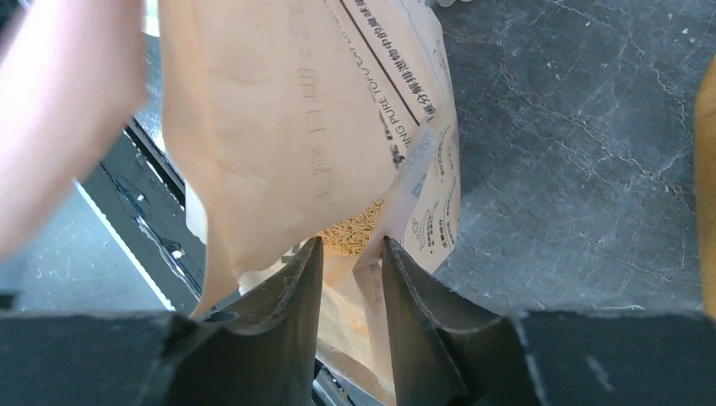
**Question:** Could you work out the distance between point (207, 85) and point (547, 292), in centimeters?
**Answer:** about 30.4 cm

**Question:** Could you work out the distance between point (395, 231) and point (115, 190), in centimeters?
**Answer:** about 43.2 cm

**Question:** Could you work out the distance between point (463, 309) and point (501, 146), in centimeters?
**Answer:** about 23.7 cm

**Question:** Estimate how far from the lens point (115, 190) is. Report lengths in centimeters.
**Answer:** about 45.0 cm

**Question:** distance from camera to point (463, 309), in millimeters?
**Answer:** about 78 mm

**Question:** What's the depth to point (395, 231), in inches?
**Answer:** about 6.3 in

